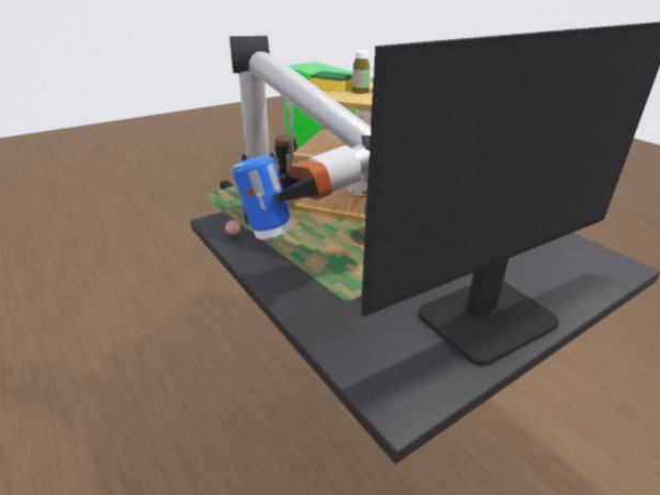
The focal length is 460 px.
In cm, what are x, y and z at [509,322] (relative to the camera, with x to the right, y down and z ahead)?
(32.9, 13.6, 83.0)

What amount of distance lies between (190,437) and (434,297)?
3.913 feet

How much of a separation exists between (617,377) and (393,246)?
1.792 metres

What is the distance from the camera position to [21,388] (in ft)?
6.057

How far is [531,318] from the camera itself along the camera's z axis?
838mm

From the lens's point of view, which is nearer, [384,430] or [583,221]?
[384,430]

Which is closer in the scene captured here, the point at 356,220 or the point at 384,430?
the point at 384,430

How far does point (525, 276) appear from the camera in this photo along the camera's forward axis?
0.969m

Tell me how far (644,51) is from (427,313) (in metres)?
0.550

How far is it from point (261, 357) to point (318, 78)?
1.278m

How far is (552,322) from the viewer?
2.726ft

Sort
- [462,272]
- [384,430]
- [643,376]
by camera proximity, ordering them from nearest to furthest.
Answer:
[384,430]
[462,272]
[643,376]

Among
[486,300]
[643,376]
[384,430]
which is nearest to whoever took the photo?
[384,430]

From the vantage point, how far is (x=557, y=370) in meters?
1.934

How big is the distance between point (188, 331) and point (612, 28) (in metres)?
1.958

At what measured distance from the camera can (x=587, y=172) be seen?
79.2 cm

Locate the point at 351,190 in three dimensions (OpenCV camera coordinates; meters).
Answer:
(0.060, -0.160, 1.264)

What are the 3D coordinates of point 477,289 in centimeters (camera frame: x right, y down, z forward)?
(26.5, 7.6, 81.8)

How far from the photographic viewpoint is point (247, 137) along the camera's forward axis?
103.2 centimetres

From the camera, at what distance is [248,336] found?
2.107 meters

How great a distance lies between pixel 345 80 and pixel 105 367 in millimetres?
1587

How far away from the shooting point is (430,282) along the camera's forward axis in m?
0.700

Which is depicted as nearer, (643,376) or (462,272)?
(462,272)
